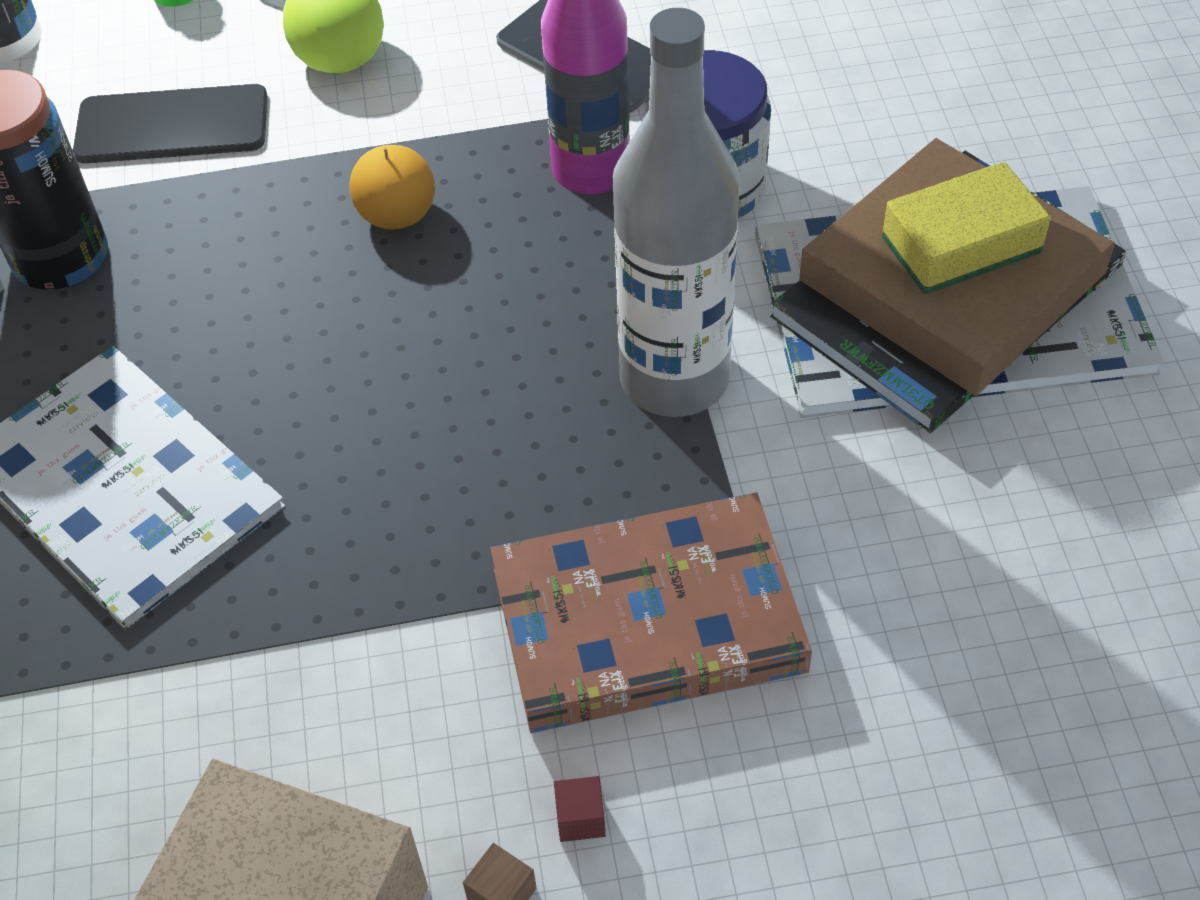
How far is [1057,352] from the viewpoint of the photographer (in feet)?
3.74

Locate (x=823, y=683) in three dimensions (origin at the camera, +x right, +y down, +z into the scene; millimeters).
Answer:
(135, 141, 1012)

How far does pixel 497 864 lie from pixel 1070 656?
36.9 cm

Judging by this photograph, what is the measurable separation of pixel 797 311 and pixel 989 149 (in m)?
0.24

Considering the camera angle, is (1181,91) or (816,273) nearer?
(816,273)

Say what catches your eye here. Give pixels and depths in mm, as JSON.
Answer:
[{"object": "cube", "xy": [579, 808], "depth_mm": 941}, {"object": "box", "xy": [961, 313], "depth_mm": 1101}]

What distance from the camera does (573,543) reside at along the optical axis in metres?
1.04

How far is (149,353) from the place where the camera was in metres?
1.18

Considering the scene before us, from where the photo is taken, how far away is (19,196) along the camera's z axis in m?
1.14

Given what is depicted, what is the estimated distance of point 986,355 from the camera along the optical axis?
108.0 centimetres

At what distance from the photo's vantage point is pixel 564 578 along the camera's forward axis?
3.372 feet

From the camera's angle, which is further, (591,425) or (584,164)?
(584,164)

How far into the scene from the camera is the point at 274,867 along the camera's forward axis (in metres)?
0.86

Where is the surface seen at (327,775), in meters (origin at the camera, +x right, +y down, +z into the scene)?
(-0.160, 0.191, 0.986)

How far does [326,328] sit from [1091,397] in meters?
0.53

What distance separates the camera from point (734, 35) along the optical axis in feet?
4.47

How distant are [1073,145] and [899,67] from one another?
6.03 inches
